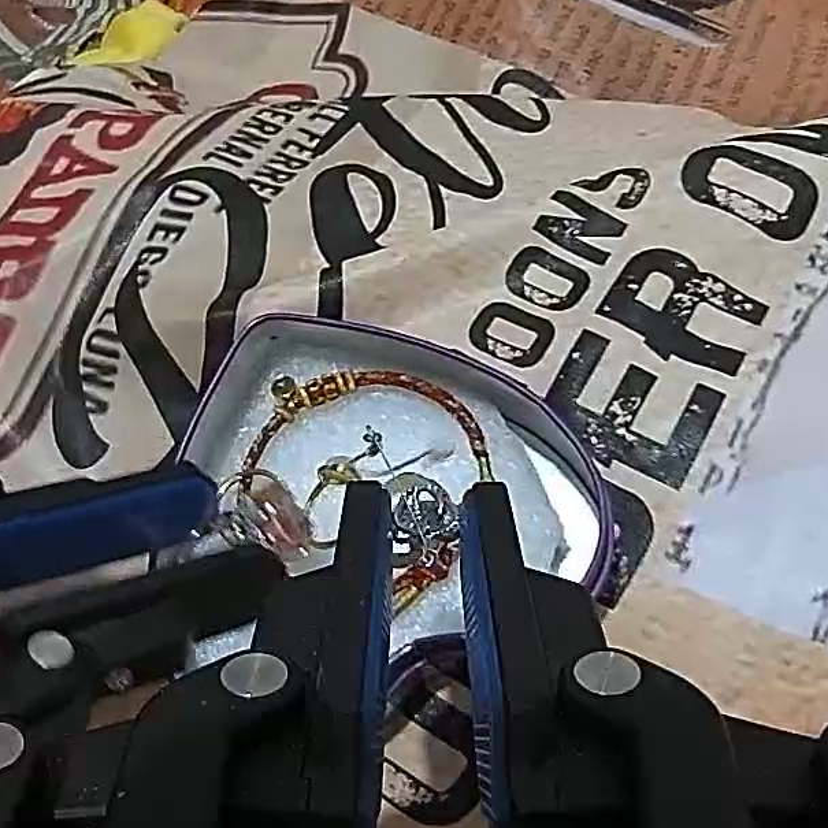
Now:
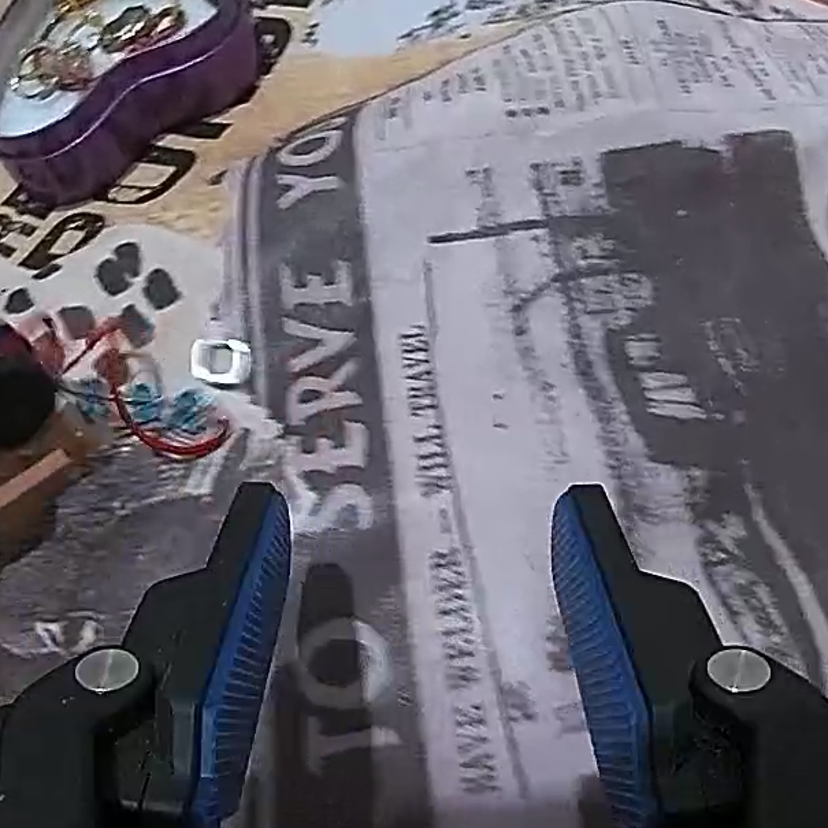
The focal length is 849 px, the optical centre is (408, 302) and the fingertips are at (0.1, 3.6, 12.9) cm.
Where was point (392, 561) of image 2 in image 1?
out of view
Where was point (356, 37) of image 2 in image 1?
[750, 578]
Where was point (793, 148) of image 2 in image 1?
out of view
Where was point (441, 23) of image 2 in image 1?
out of view
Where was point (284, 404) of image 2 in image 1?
out of view
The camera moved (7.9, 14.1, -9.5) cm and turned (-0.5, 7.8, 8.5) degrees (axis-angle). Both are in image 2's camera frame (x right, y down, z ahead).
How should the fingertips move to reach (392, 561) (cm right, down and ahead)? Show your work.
Match in image 1: out of view, so can't triangulate
Estimated depth ≈ 14.3 cm
Right of the camera = (x - centre x) * depth / focal length = (392 - 408) * 14.3 / 849 = -0.3 cm
Down from the camera = (y - centre y) * depth / focal length = (561 - 302) * 14.3 / 849 = 4.4 cm
From the fingertips = (right, down, depth) - fingertips = (-0.3, 4.4, 14.3) - (0.1, 3.6, 12.9) = (-0.4, 0.8, 1.4) cm
Would the fingertips close on that exact spot? maybe
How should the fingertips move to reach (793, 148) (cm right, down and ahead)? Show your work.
Match in image 1: out of view, so can't triangulate
Estimated depth ≈ 20.1 cm
Right of the camera ≈ 10.0 cm
Down from the camera ≈ -4.0 cm
From the fingertips = (right, down, depth) - fingertips = (10.0, -4.0, 20.1) - (0.1, 3.6, 12.9) = (9.9, -7.6, 7.2) cm
Would the fingertips close on that exact spot? no
